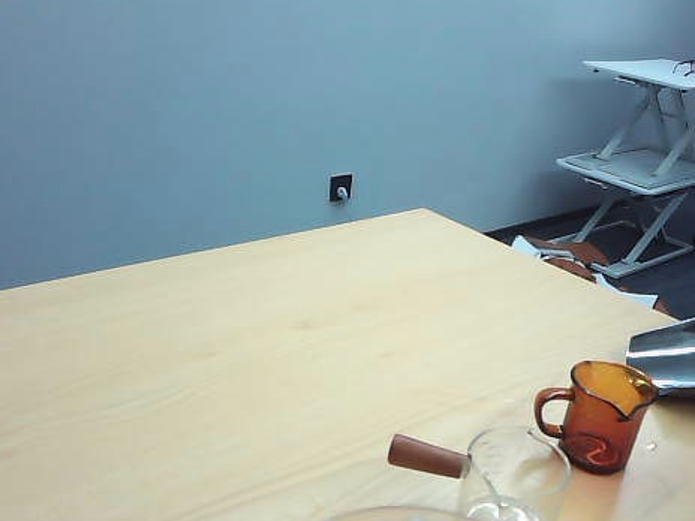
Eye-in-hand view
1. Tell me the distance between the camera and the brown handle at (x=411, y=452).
Looks like 404 millimeters.
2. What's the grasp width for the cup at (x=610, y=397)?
Close to 66 millimeters.
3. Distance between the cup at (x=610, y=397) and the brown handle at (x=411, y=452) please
Roughly 148 millimeters in a straight line.
